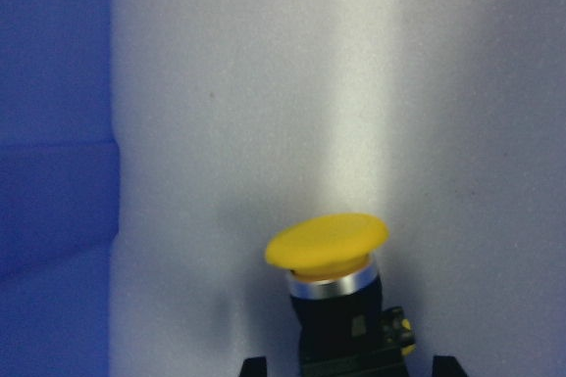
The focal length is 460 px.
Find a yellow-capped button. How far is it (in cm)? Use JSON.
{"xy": [326, 247], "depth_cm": 13.7}
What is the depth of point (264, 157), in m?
0.160
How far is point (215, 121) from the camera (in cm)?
15.8
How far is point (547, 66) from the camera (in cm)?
15.4
